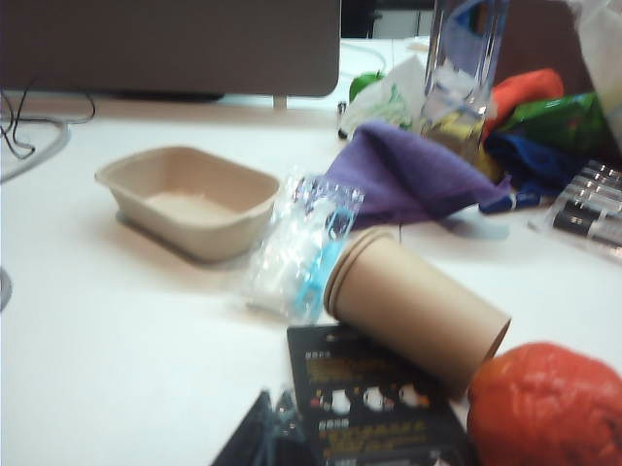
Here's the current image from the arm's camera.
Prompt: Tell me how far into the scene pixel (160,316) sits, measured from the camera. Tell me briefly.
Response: The distance from the camera to pixel (160,316) is 33.3 centimeters.

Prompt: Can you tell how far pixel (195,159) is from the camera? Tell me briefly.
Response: Along the camera's viewing axis, pixel (195,159) is 48.1 centimeters out.

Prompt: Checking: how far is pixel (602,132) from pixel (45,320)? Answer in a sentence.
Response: Pixel (45,320) lies at a distance from pixel (602,132) of about 53.9 centimeters.

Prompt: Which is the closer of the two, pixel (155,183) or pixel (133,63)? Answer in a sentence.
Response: In this photo, of pixel (155,183) and pixel (133,63), the one closer to the camera is pixel (155,183).

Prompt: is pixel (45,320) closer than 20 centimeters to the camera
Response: no

